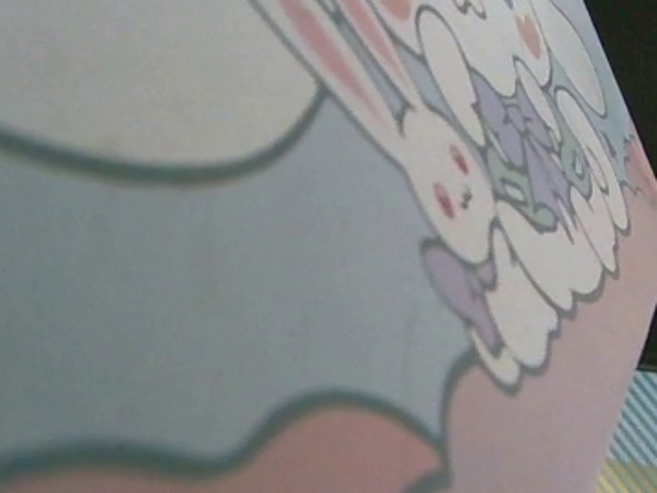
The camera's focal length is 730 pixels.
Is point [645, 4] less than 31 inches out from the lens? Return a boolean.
True

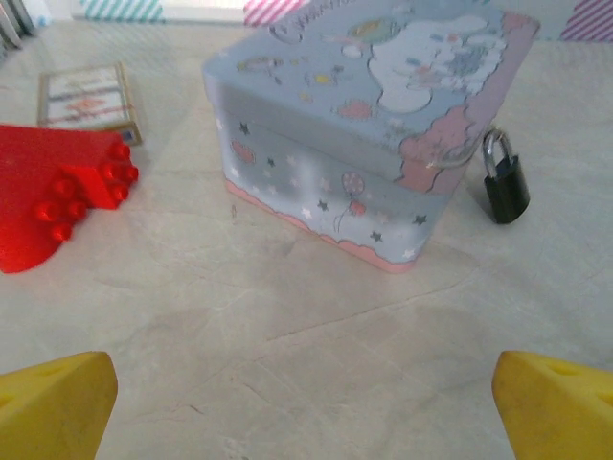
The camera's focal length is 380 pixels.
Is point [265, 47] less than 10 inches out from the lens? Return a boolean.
True

